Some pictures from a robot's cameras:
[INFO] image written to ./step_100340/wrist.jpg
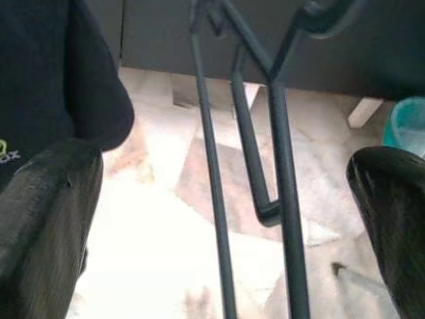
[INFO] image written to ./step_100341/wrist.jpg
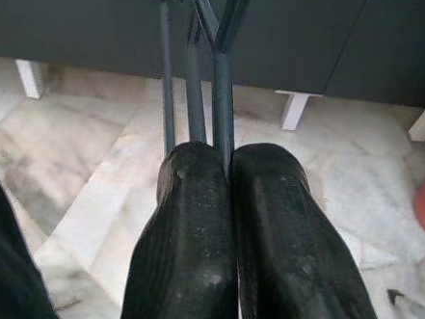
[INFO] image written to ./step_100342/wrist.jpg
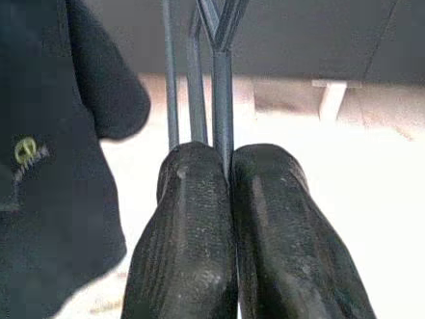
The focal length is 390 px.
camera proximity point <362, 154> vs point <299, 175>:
point <299, 175>
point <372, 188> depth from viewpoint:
97.4 centimeters
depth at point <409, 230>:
91.6 centimeters
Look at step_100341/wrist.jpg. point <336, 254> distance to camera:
6.3 centimeters
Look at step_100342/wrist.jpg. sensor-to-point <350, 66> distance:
85.0 centimeters
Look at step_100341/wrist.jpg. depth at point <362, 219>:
97.9 centimeters
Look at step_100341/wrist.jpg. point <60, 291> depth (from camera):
80.9 centimeters
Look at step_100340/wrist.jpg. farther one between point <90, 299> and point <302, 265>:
point <90, 299>
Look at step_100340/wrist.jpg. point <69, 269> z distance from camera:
7.4 centimeters
